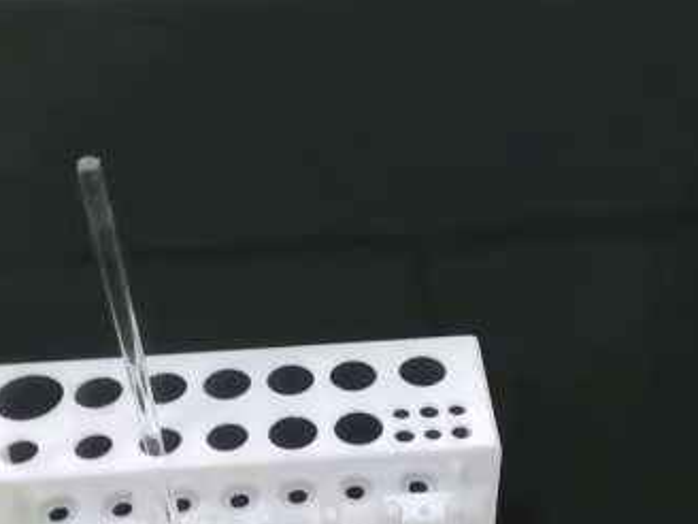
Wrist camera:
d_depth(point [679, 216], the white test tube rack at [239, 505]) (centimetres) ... 26
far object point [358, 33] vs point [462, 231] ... point [358, 33]
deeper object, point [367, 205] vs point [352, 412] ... point [367, 205]
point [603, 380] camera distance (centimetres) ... 70
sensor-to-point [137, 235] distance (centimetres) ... 81
